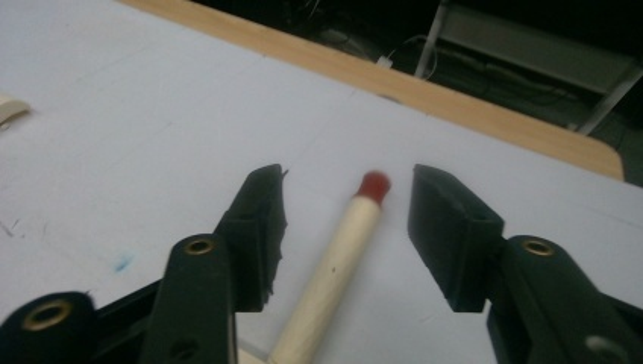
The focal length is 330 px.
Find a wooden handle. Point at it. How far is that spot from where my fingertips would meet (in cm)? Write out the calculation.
Where the fingertips would meet: at (347, 201), depth ~ 11.2 cm
Wooden handle: at (334, 266), depth ~ 19.4 cm
Ahead = object depth - fingertip depth = 19.4 - 11.2 = 8.2 cm
Right of the fingertips ~ -0.1 cm
Down from the fingertips ~ 4.3 cm
Straight-line distance = sqrt(ahead**2 + right**2 + down**2) = sqrt(8.2**2 + (-0.1)**2 + 4.3**2) = 9.3 cm
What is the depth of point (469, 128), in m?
0.358
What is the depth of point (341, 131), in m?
0.310
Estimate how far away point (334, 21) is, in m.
1.816
